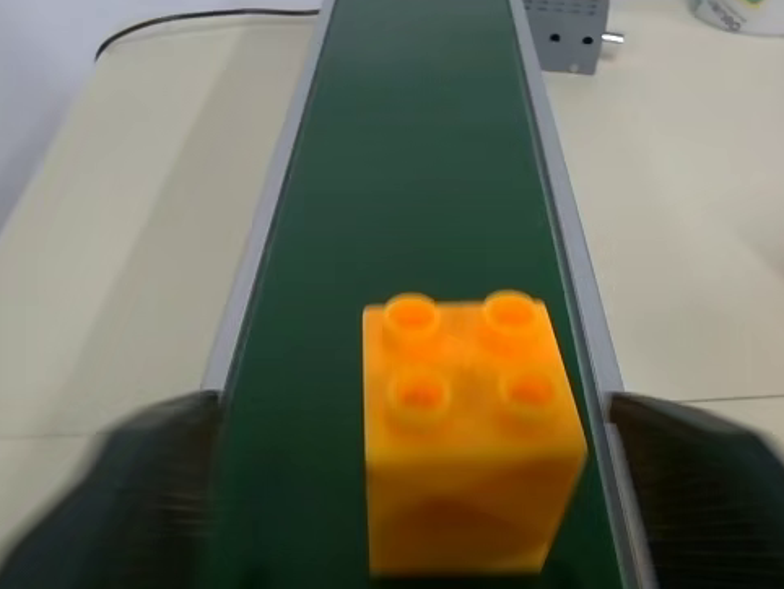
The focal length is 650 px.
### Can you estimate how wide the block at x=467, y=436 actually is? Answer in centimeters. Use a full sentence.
For the block at x=467, y=436, the width is 2.9 cm.

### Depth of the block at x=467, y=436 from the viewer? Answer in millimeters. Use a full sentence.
The camera is separated from the block at x=467, y=436 by 86 mm.

